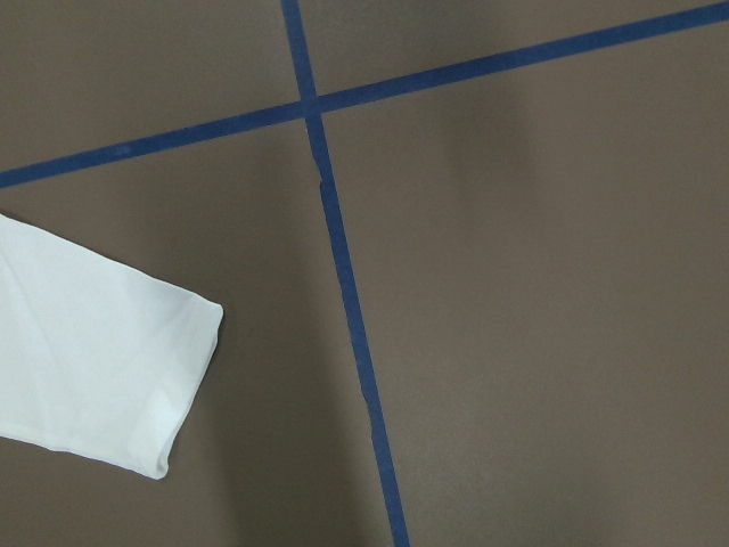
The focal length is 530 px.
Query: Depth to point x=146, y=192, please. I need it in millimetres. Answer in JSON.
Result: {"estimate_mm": 327}
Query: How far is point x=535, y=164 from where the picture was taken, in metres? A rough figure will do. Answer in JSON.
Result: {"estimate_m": 0.31}
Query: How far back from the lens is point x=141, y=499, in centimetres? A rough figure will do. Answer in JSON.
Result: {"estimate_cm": 35}
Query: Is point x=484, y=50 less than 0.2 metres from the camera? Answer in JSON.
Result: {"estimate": false}
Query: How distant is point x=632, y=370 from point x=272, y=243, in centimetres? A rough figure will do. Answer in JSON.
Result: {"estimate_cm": 23}
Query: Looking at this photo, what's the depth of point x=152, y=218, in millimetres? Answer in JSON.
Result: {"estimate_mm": 329}
